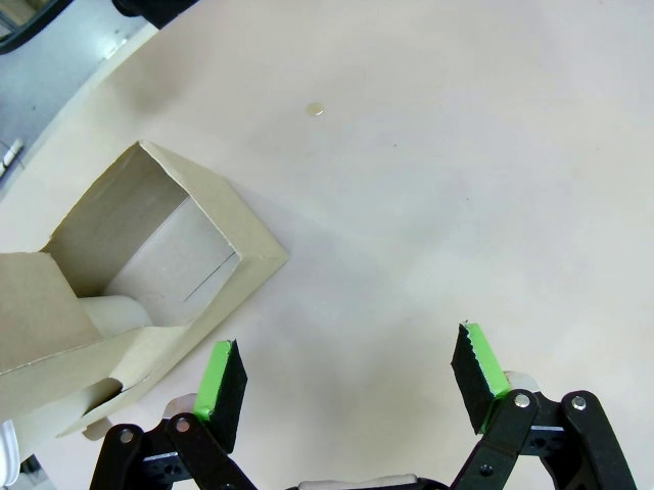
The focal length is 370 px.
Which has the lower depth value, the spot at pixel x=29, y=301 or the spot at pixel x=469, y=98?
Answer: the spot at pixel x=29, y=301
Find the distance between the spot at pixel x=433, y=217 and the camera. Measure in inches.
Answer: Depth: 9.1 inches.
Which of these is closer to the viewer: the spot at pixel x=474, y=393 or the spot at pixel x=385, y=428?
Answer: Going with the spot at pixel x=474, y=393.
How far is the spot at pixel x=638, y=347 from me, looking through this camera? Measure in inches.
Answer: Depth: 8.0 inches.
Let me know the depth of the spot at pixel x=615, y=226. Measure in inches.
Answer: About 8.3 inches.
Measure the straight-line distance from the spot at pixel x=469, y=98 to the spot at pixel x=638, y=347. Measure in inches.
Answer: About 9.0 inches, straight-line.
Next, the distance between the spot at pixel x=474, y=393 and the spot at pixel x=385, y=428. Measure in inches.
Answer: Just about 5.7 inches.
